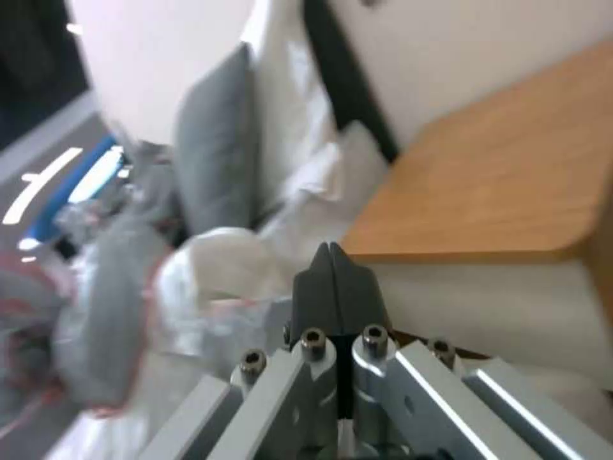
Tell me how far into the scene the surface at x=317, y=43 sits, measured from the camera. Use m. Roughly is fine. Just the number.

0.72

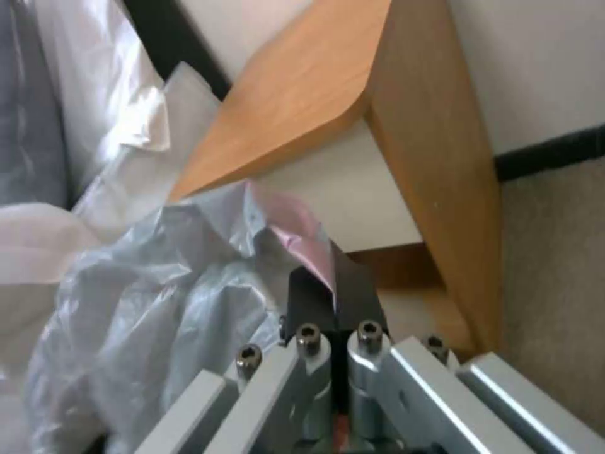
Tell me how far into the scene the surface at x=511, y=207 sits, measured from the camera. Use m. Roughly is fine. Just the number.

0.61

